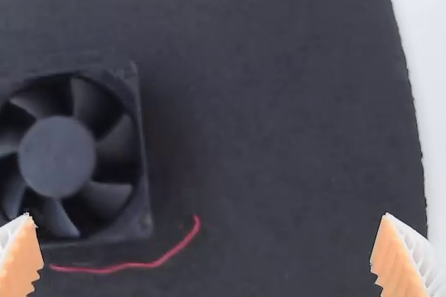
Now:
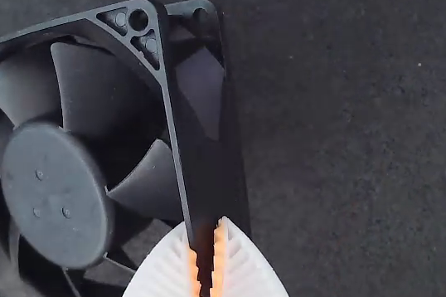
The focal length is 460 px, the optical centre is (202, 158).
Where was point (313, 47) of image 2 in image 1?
[200, 109]
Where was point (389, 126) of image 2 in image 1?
[254, 175]
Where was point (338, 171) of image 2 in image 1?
[209, 207]
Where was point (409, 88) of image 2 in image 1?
[274, 147]
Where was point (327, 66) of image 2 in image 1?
[208, 124]
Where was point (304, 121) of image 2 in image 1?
[186, 164]
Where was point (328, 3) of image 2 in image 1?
[217, 77]
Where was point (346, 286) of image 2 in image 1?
out of view
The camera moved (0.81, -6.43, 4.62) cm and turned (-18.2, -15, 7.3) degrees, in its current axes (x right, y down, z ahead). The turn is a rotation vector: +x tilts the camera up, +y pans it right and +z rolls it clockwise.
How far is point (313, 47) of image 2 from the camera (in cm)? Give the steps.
Same point in image 1: (200, 109)
Lens distortion: too large to triangulate
Estimated depth ≈ 18.7 cm
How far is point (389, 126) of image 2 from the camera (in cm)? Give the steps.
Same point in image 1: (254, 175)
Lens distortion: too large to triangulate
Estimated depth ≈ 19.1 cm
